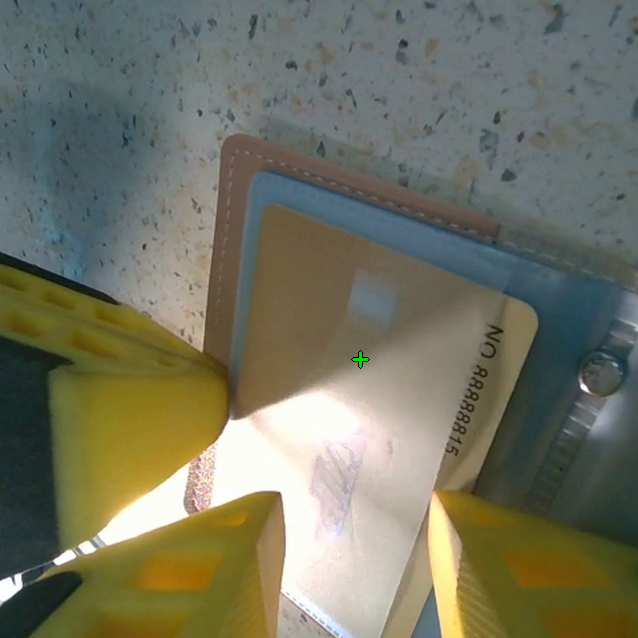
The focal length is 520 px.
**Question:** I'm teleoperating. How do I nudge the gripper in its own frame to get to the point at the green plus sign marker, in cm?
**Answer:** right 0.1, then up 2.3, then forward 1.7

